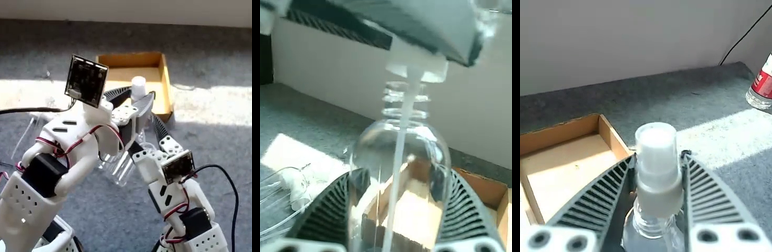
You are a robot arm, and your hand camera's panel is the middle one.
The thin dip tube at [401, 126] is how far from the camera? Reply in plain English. Roughly 0.101 m.
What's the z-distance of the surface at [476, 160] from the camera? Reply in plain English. I'd say 0.463 m.
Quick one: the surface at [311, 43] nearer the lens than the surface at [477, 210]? no
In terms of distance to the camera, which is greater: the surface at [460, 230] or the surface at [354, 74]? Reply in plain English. The surface at [354, 74] is the more distant one.
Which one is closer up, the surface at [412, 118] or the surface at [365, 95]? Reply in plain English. The surface at [412, 118], by the look of it.
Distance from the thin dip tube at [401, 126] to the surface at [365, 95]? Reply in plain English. Somewhere around 0.491 m.
